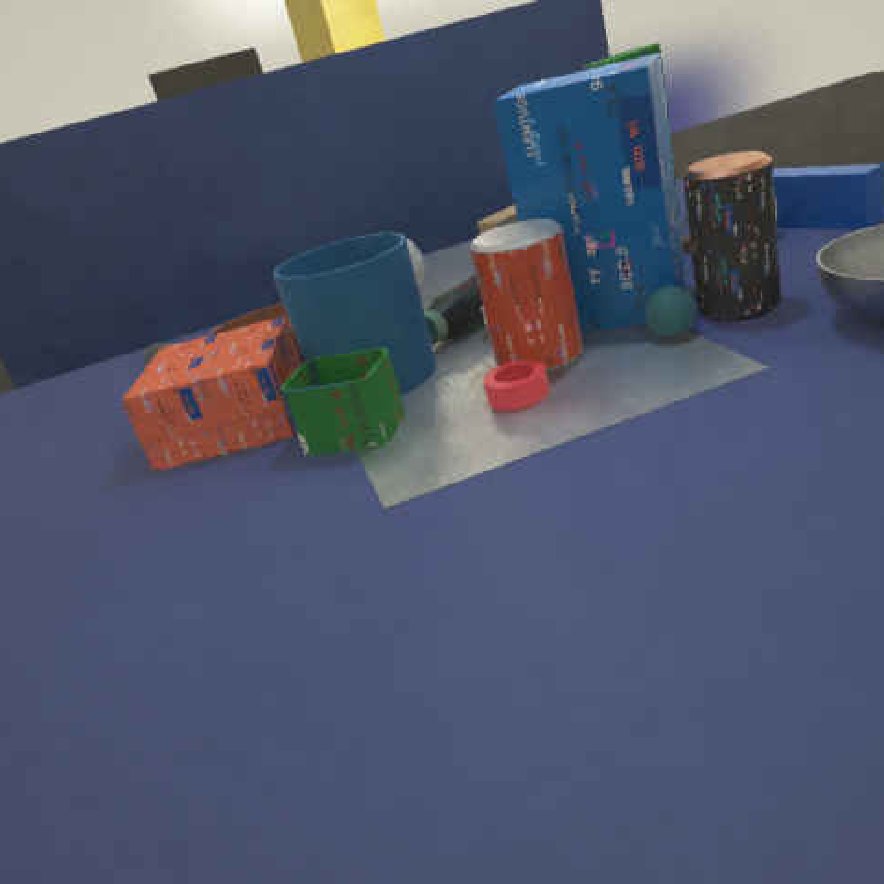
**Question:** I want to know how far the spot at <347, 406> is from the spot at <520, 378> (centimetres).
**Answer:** approx. 14.1 cm

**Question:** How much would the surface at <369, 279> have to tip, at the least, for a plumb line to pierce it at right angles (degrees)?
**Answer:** approx. 89°

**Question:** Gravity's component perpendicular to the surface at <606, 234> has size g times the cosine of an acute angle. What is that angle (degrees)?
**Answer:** approx. 90°

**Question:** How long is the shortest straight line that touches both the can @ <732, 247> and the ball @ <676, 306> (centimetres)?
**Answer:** approx. 1.5 cm

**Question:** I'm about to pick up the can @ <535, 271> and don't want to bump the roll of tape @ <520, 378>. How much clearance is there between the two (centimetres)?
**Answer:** approx. 0.8 cm

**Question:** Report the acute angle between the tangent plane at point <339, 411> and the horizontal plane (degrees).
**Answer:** approx. 90°

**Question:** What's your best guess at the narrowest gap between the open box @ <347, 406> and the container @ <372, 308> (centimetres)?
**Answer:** approx. 1.2 cm

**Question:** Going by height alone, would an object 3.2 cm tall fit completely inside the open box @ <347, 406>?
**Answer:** yes

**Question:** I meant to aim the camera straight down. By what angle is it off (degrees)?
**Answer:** approx. 65°

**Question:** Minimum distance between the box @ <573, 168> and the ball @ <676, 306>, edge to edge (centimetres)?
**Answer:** approx. 0.9 cm

